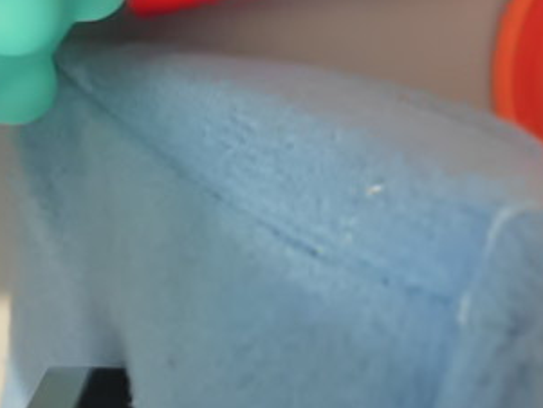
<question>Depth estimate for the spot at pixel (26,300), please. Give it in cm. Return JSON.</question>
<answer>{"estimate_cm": 13.2}</answer>
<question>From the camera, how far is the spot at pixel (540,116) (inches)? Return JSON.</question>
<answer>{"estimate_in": 4.4}</answer>
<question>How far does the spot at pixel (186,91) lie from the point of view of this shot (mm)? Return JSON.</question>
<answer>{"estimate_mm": 95}</answer>
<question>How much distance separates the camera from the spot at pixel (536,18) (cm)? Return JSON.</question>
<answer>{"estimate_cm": 11.5}</answer>
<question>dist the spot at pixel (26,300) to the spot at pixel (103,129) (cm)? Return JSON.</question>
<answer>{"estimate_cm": 3.8}</answer>
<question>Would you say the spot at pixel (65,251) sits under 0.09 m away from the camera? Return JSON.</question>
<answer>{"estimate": false}</answer>
